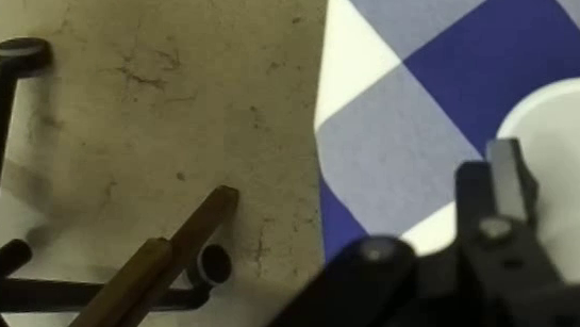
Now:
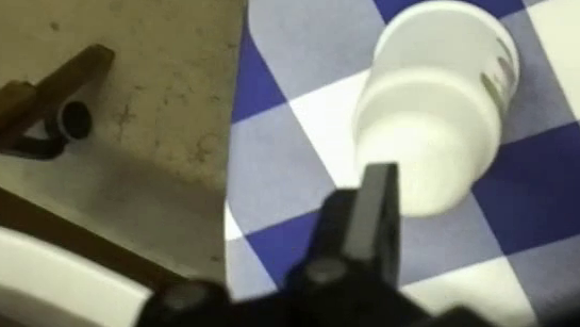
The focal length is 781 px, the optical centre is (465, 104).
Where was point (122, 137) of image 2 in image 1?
[262, 272]
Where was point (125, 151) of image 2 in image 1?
[266, 285]
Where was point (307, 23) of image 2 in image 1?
[382, 159]
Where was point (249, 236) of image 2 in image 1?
out of view
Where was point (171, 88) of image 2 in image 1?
[296, 213]
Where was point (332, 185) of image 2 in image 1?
out of view
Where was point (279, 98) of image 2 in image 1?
hidden
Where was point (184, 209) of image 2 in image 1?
out of view
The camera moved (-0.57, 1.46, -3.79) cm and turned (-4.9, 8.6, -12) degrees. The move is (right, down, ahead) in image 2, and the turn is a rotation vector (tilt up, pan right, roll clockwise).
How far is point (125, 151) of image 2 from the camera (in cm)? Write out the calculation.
In image 1: (266, 285)
Lens distortion: small
Without the rotation = (266, 285) rotated by (4.9, -8.6, 12) degrees = (111, 165)
Disparity in x = 111 - 125 = -14 px
Pixels from centre = 111 - 465 = -354 px
Depth = (focal length * move right - pixels from centre * move ahead) / disparity = (781 * (-0.57) - (-354) * (-3.79)) / (-14) = (-445.17 - 1341.66) / (-14) = -1786.83 / (-14) = 127.6 cm
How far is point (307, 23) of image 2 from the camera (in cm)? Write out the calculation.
In image 1: (382, 159)
Lens distortion: small
Without the rotation = (382, 159) rotated by (4.9, -8.6, 12) degrees = (259, 62)
Disparity in x = 259 - 307 = -48 px
Pixels from centre = 259 - 465 = -206 px
Depth = (focal length * move right - pixels from centre * move ahead) / disparity = (781 * (-0.57) - (-206) * (-3.79)) / (-48) = (-445.17 - 780.74) / (-48) = -1225.91 / (-48) = 25.5 cm
